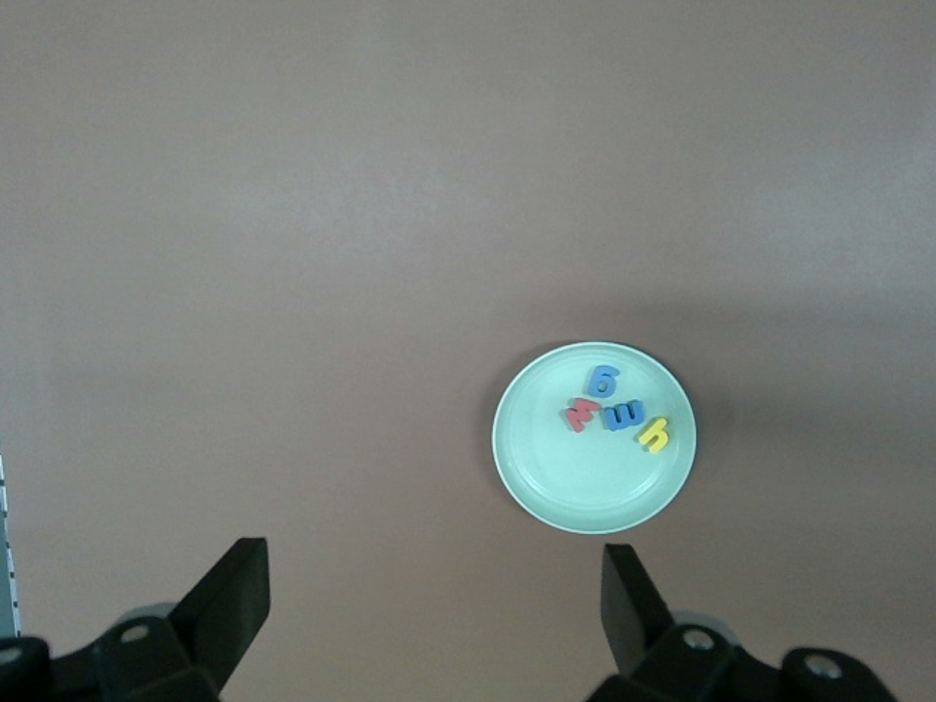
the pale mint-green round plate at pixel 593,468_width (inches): 8
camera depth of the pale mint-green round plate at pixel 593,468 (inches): 23
